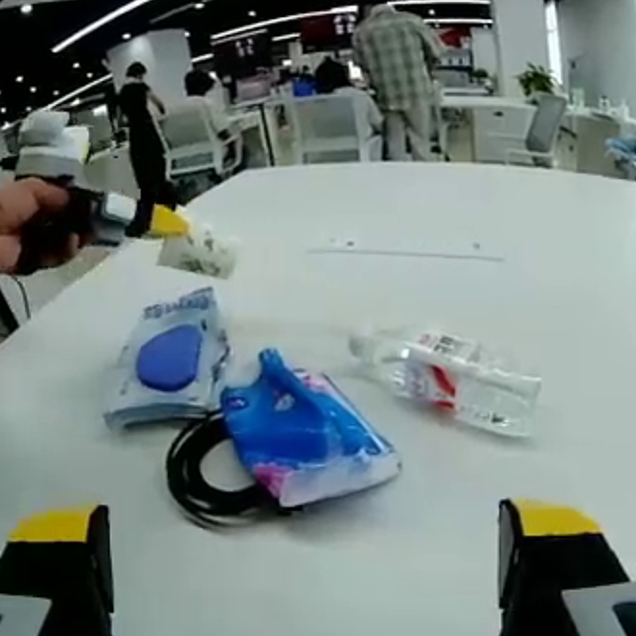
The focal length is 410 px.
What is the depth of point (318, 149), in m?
2.44
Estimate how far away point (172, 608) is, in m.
0.21
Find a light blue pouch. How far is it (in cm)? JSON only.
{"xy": [172, 357], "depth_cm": 41.8}
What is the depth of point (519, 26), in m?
3.52
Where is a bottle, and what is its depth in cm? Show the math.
Position in the image: (430, 367)
Opposite edges: (432, 404), (461, 337)
Span in the image = sqrt((461 - 432)**2 + (404 - 337)**2) = 73 px
True span ~ 5.8 cm
Distance = focal length * true span / span in the image = 410 * 5.8 / 73 = 32.6 cm
